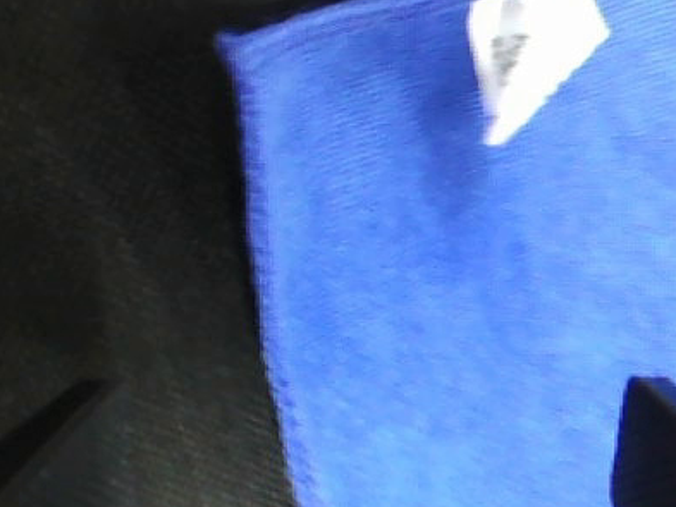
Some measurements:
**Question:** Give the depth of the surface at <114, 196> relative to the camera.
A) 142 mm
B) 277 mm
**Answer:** A)

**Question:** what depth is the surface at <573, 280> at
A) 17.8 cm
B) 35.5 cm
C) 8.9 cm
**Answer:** A)

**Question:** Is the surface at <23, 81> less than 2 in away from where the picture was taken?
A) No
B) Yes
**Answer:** A)

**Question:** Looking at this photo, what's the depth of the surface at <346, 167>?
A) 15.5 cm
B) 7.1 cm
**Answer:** A)

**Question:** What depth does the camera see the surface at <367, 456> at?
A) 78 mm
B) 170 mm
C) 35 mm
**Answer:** B)

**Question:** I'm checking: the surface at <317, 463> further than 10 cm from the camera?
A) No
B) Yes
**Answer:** B)

